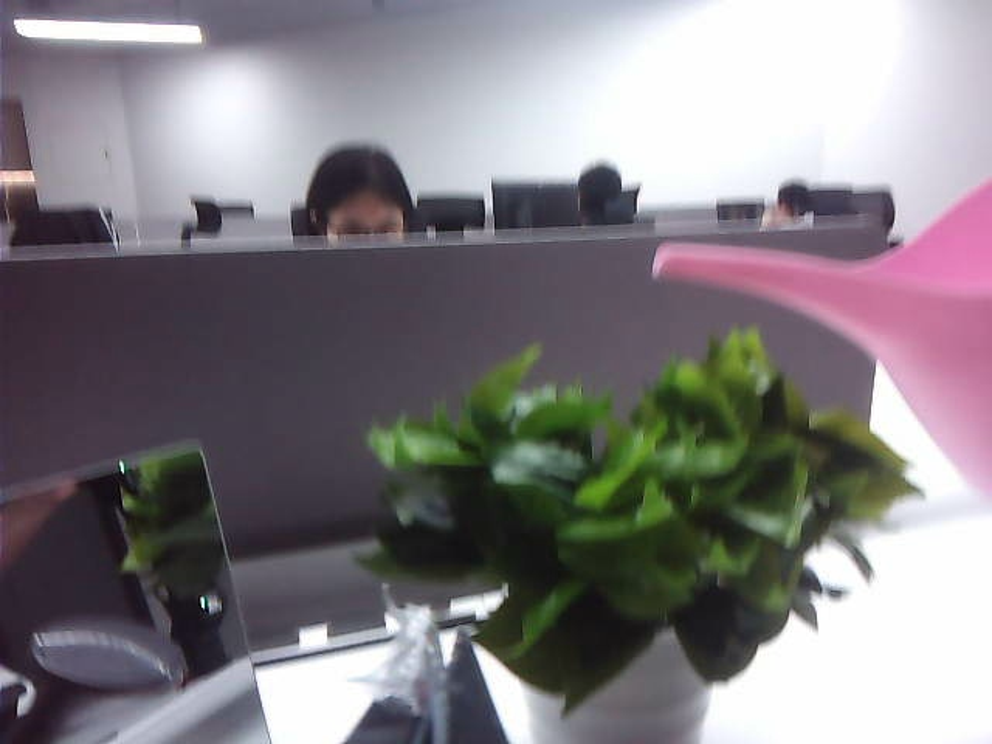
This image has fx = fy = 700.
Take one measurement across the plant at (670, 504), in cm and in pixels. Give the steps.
True size ≈ 30.9 cm
Edges: (365, 564), (901, 460)
Size in the image = sqrt((901 - 365)^2 + (564 - 460)^2) = 546 px
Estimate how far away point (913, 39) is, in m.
4.258
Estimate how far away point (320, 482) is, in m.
0.719
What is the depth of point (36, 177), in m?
6.495
